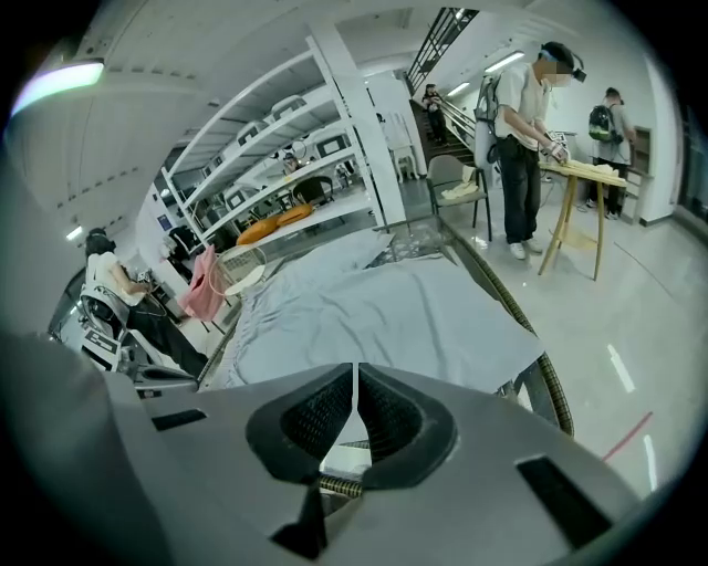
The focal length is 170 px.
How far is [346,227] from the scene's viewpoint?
2.025 meters

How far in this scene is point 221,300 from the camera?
162.3 cm

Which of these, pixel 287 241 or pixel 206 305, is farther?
pixel 287 241

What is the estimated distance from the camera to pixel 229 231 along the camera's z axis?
159.80 inches

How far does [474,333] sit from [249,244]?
1.853 m

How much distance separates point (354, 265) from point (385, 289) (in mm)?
131

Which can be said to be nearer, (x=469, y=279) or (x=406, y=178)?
(x=469, y=279)

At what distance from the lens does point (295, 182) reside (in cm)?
172.1

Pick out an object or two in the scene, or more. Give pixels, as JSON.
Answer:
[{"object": "person", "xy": [526, 143]}]

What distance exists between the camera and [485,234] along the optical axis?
54.43 inches

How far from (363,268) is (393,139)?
402.6 cm

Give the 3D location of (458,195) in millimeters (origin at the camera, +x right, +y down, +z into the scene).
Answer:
(869, -740, 1192)

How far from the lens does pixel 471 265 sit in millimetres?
279

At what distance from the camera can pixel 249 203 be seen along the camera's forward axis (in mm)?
1291

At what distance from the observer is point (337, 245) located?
556 mm

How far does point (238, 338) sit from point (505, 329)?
19.63 inches

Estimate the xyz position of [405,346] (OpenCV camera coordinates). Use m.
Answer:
(0.065, 0.085, 0.206)

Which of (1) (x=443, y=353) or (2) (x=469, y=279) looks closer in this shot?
(1) (x=443, y=353)
